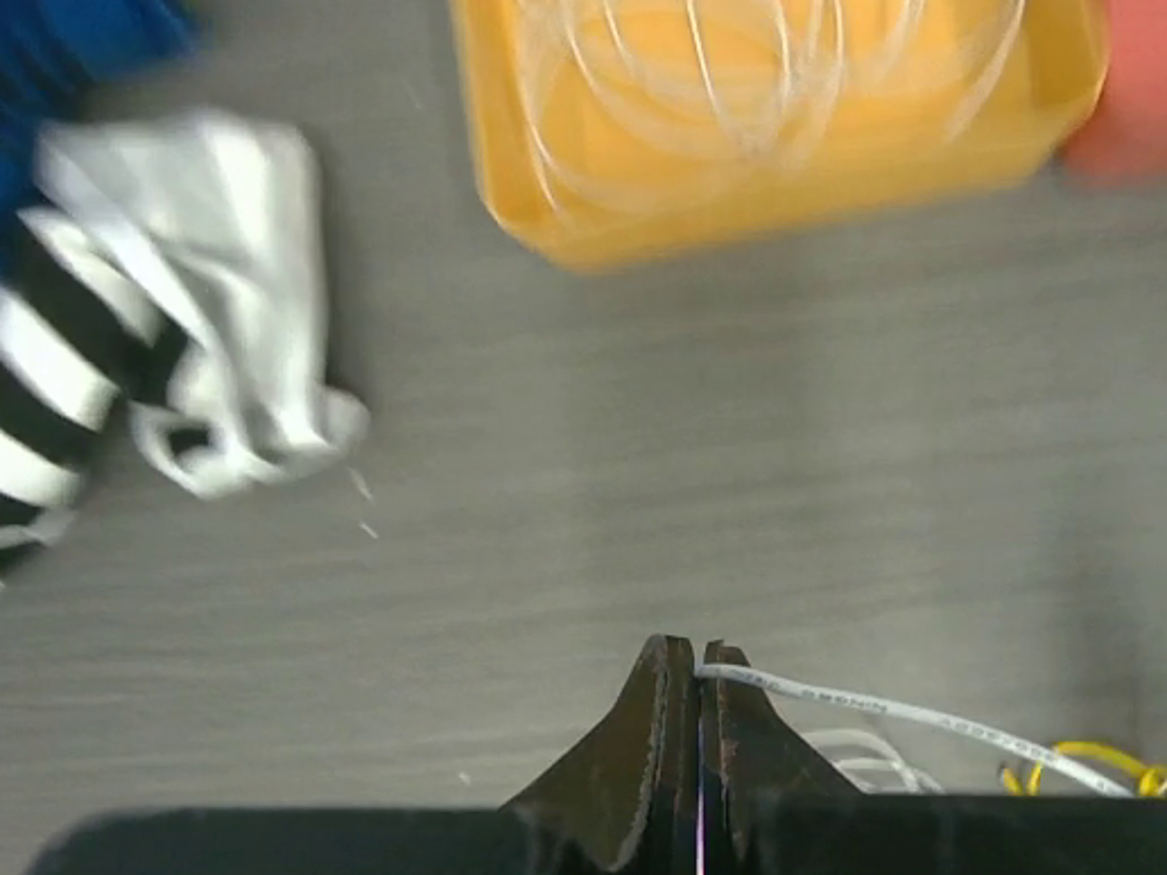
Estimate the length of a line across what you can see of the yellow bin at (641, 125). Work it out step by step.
Real size ≈ 17.7 cm
Edge pixels: (473, 134), (1068, 134)
Size in pixels = 1068 - 473 = 595 px
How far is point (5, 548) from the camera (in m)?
0.34
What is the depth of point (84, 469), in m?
0.35
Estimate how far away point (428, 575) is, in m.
0.34
